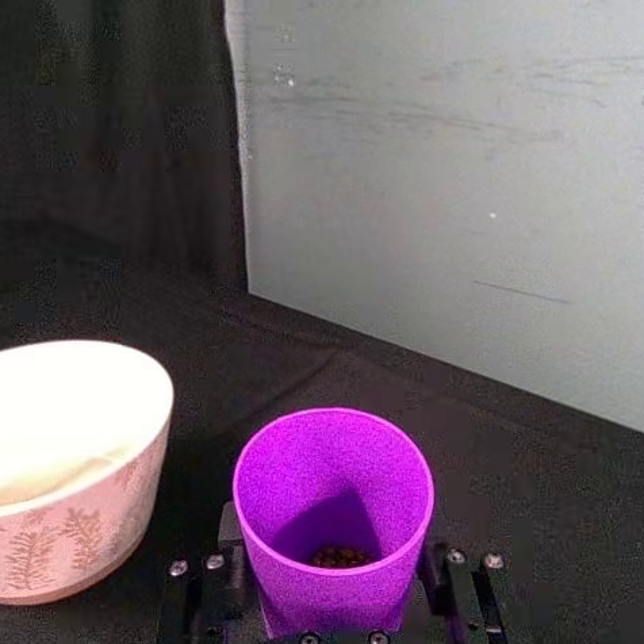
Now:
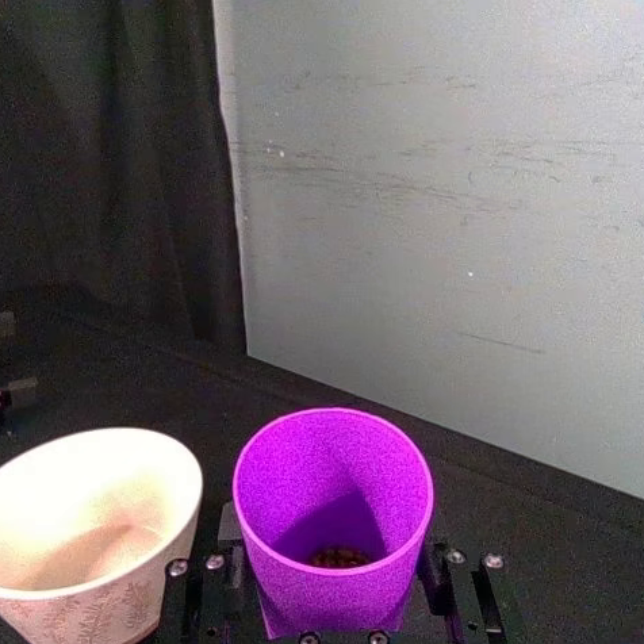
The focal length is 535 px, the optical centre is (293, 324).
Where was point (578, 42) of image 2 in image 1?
out of view
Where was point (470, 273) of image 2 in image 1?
[492, 215]
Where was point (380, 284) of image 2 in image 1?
[393, 228]
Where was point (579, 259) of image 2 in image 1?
[619, 196]
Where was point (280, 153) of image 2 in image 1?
[290, 82]
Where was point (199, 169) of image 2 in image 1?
[201, 98]
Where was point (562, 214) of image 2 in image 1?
[602, 144]
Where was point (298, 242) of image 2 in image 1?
[306, 182]
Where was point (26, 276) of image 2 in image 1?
[12, 209]
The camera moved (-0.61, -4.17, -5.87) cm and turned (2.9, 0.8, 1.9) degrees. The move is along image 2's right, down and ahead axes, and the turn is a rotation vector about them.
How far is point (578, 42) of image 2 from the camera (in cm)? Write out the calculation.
Match in image 1: out of view, so can't triangulate
Depth ≈ 56.4 cm
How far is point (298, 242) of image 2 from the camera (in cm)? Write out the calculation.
Match in image 1: (306, 182)
Lens distortion: small
Without the rotation = (306, 182) rotated by (-2.9, -0.8, -1.9) degrees = (294, 210)
Disparity in y = 210 - 242 = -32 px
Pixels from centre = 210 - 324 = -114 px
Depth = (focal length × move down - pixels from centre × move ahead) / disparity = (535 × (-4.17) - (-114) × (-5.87)) / (-32) = (-2230.95 - 669.18) / (-32) = -2900.13 / (-32) = 90.6 cm
